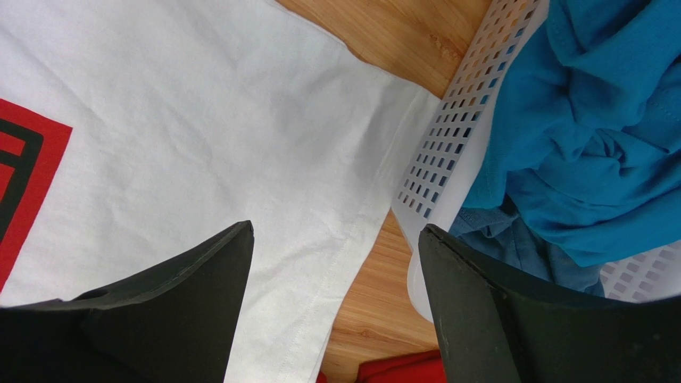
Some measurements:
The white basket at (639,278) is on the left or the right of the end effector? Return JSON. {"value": "right"}
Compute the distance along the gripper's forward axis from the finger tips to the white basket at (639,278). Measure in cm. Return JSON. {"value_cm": 4.7}
